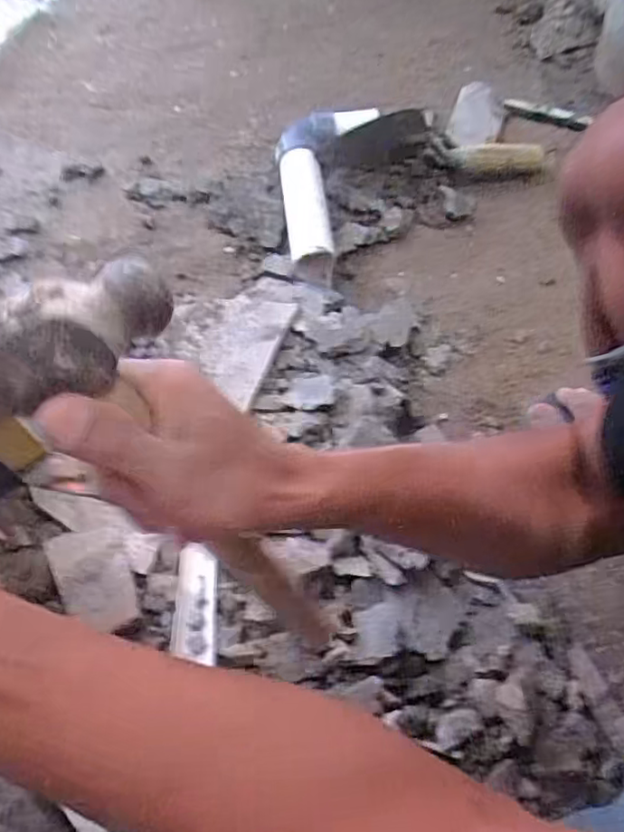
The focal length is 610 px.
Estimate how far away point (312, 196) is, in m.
0.716
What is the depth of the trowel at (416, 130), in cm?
76.0
